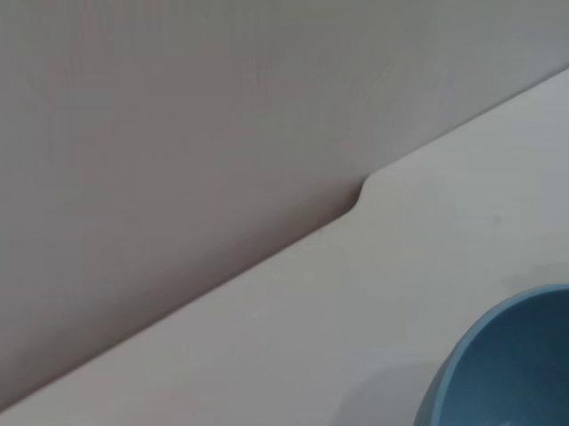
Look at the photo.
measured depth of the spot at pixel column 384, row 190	0.449 m
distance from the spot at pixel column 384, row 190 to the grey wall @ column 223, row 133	0.177 m
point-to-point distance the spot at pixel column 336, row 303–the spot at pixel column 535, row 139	0.288 m
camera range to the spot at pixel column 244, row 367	0.318 m
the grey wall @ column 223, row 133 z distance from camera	0.322 m
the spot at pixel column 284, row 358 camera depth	0.323 m
